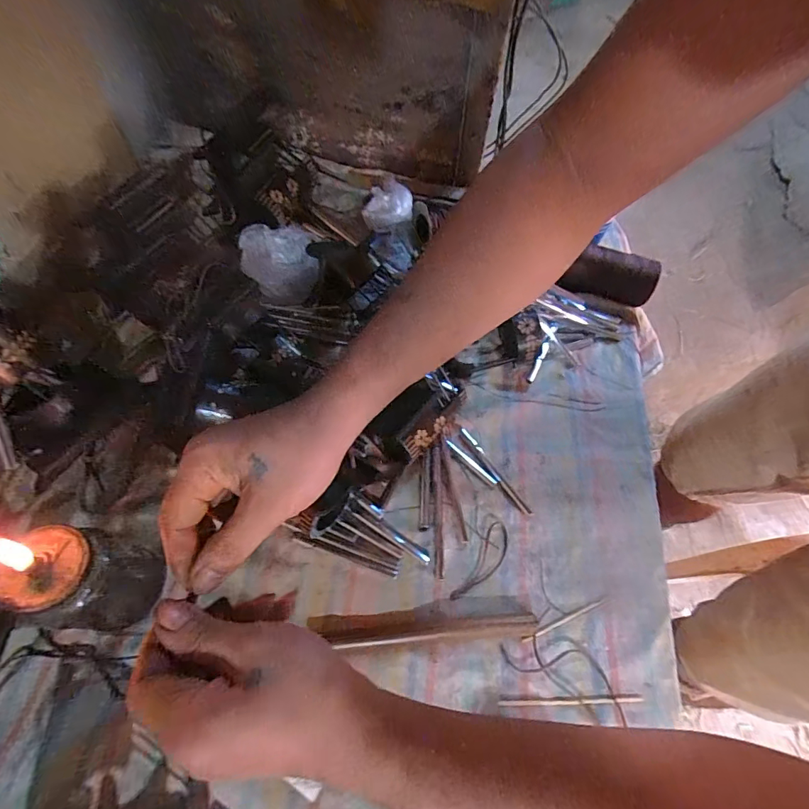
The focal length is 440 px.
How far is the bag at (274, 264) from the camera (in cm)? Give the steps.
Edges: (240, 265), (320, 265)
True span ≈ 10.1 cm
Apparent span = 320 - 240 = 80 px
Depth = focal length * true span / apparent span = 440 * 10.1 / 80 = 55.5 cm
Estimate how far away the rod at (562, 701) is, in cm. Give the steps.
Edges: (497, 704), (643, 698)
True span ≈ 13.2 cm
Apparent span = sqrt((643 - 497)^2 + (704 - 698)^2) = 146 px
Depth = focal length * true span / apparent span = 440 * 13.2 / 146 = 39.8 cm
